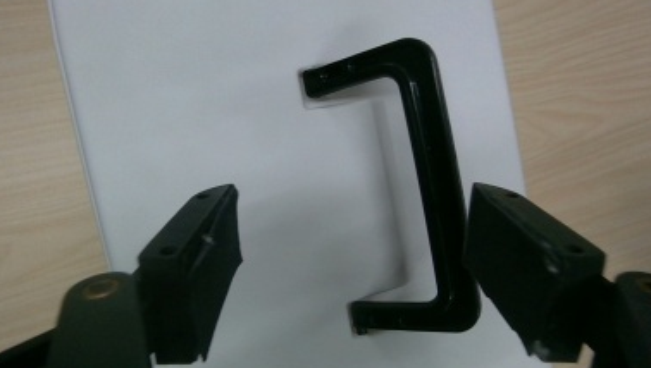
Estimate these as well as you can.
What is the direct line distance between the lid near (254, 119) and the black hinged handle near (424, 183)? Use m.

0.069 m

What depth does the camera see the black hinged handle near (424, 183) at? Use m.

0.134 m

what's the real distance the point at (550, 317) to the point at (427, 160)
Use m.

0.068 m

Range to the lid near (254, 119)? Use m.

0.145 m

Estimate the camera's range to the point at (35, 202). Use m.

0.254 m

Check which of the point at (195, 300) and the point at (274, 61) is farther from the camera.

the point at (274, 61)

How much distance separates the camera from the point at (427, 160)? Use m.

0.132 m

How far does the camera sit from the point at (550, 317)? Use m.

0.073 m

